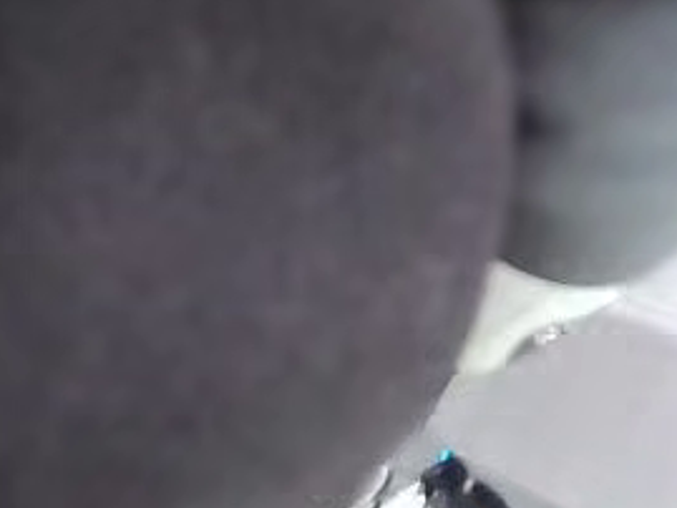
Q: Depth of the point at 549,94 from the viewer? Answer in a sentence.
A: The point at 549,94 appears at a camera distance of 2.6 inches.
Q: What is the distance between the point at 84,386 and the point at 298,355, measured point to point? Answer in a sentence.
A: The distance of the point at 84,386 from the point at 298,355 is about 0.9 inches.
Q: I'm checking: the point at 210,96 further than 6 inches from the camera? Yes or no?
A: No.
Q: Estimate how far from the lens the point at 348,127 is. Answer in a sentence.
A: The z-distance from the camera to the point at 348,127 is 2.9 inches.
